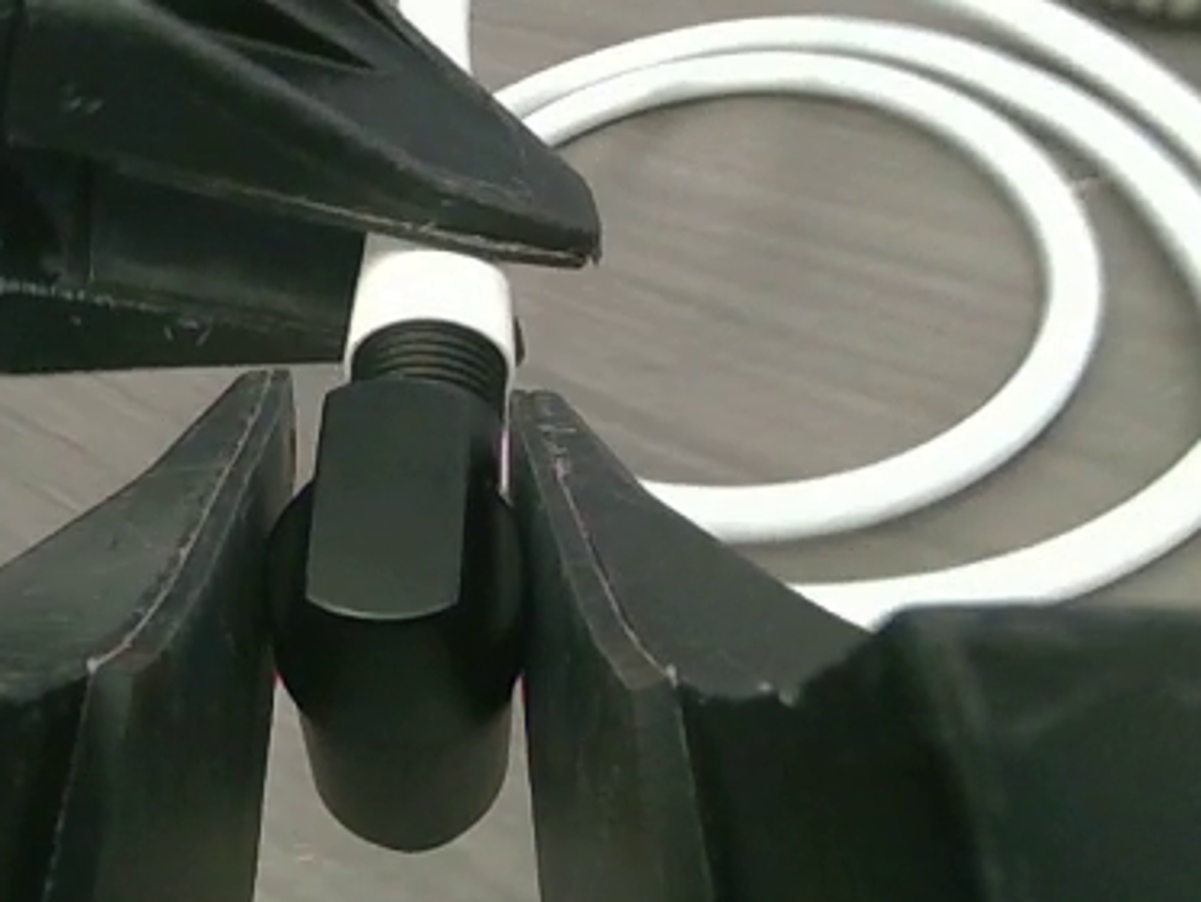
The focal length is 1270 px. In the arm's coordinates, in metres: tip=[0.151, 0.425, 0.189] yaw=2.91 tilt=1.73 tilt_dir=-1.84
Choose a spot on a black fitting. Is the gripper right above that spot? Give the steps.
Black fitting: pixel (400, 600)
Spot straight below the gripper: (396, 427)
Error right in the image ~ 0.005 m
Error up in the image ~ -0.035 m
Image right, in the arm's axes = (cos(yaw), sin(yaw)) = (cos(2.91), sin(2.91)) = (-0.973, 0.230)
Image up, in the arm's axes = (-sin(yaw), cos(yaw)) = (-0.230, -0.973)
Move = error right * image right + error up * image up = 0.005 * (-0.973, 0.230) + (-0.035) * (-0.230, -0.973) = (0.003, 0.035) m
New position = tip + move = (0.151, 0.425) + (0.003, 0.035) = (0.154, 0.460) m
Distance to move = sqrt(0.003**2 + 0.035**2) = 0.035 m
Lined up (within 0.02 m)? 0.035 >= 0.02, so no
